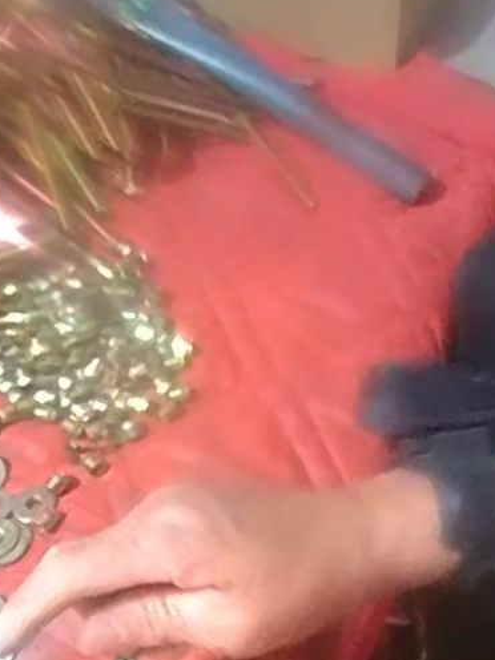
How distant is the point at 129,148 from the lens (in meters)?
0.591

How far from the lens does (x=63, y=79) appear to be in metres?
0.600

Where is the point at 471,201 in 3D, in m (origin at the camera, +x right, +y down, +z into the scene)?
(0.151, -0.086, 0.579)

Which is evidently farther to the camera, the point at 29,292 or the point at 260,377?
the point at 29,292

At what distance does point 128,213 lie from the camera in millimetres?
577

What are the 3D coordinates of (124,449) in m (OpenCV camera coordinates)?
(-0.067, 0.065, 0.460)

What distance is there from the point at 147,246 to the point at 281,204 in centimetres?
9.5

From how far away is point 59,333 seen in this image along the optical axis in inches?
20.25

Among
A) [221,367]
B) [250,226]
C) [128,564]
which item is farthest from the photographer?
[250,226]

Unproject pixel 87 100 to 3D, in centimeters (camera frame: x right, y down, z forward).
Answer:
(-10.7, -15.3, 59.5)

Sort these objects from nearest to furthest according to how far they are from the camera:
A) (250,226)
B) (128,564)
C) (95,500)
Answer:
(128,564) → (95,500) → (250,226)

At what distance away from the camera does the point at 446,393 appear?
349 mm

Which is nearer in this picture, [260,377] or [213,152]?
[260,377]

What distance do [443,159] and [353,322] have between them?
0.546ft

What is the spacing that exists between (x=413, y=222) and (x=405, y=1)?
19.7 centimetres

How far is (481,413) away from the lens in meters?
0.345

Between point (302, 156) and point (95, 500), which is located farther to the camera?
point (302, 156)

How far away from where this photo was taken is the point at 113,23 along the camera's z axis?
609 millimetres

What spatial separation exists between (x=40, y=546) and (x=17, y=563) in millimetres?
14

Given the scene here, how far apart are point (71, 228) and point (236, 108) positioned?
161 millimetres

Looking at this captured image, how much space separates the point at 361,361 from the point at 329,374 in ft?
0.066

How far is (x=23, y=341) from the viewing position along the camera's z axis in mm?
510

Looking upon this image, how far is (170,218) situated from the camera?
1.892 feet
